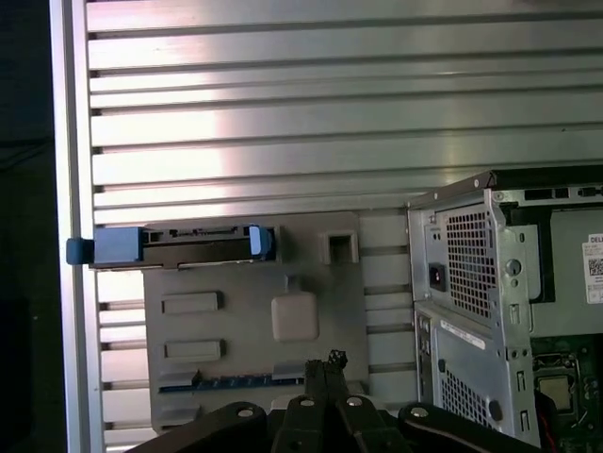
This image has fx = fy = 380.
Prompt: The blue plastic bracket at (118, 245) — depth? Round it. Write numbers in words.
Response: Nine inches

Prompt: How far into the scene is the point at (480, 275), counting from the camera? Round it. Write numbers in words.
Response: Ten inches

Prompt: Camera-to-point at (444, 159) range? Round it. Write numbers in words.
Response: Fifteen inches

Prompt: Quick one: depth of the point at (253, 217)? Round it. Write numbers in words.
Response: Fifteen inches

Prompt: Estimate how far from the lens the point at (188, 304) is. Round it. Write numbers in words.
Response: Fourteen inches

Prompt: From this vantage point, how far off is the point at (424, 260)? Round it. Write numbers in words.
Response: Fifteen inches

